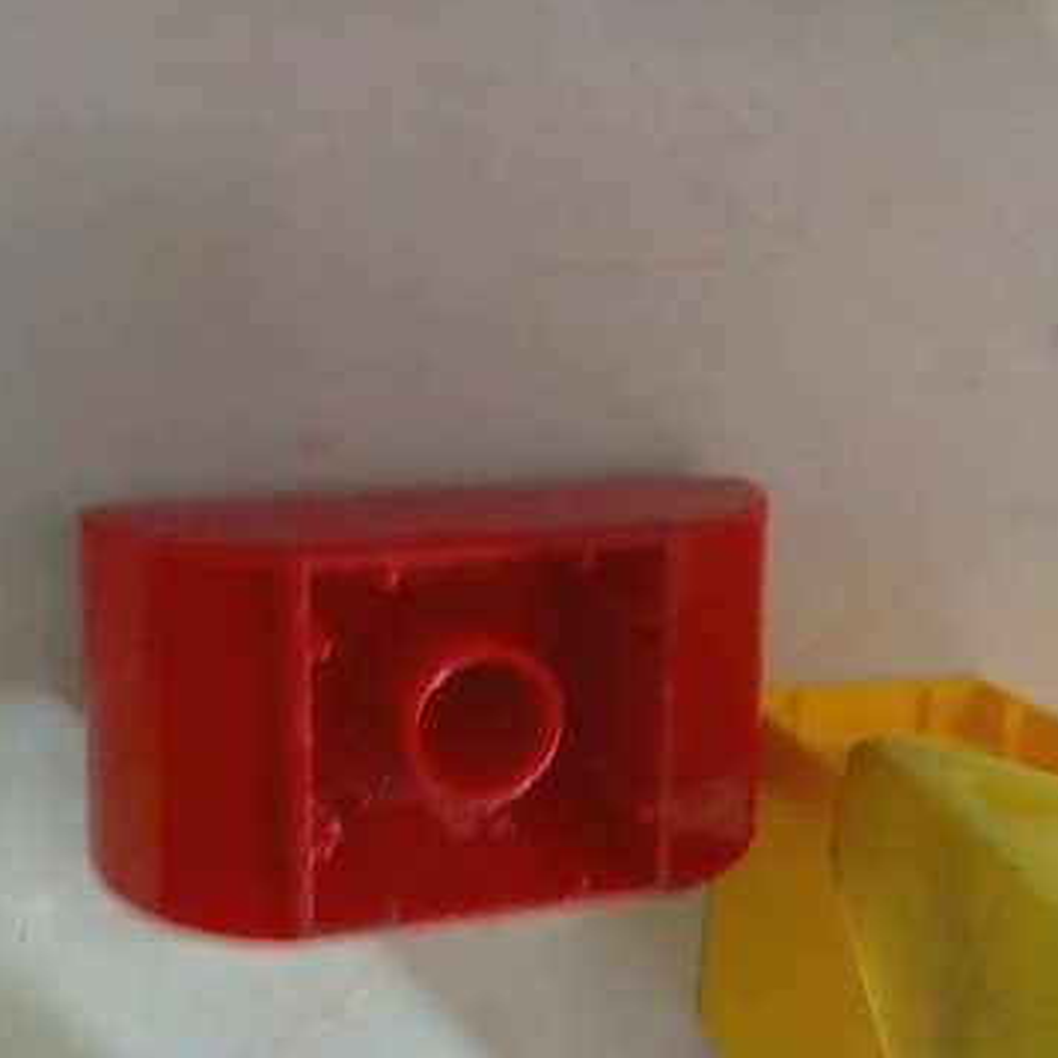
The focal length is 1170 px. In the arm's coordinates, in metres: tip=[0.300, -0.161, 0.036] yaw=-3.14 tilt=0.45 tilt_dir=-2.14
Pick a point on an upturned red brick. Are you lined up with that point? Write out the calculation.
Upturned red brick: pixel (423, 699)
Going straight down, the gripper lands at: (389, 804)
Offset right in the image: about 0.002 m
Offset up in the image: about 0.010 m
Image right, in the arm's axes = (cos(yaw), sin(yaw)) = (cos(-3.14), sin(-3.14)) = (-1.000, -0.002)
Image up, in the arm's axes = (-sin(yaw), cos(yaw)) = (0.002, -1.000)
Move = offset right * image right + offset up * image up = 0.002 * (-1.000, -0.002) + 0.010 * (0.002, -1.000) = (-0.002, -0.010) m
Goal = tip + move = (0.300, -0.161) + (-0.002, -0.010) = (0.298, -0.171) m
Distance to move = sqrt((-0.002)^2 + (-0.010)^2) = 0.010 m
Lined up (within 0.02 m)? 0.010 < 0.02, so yes
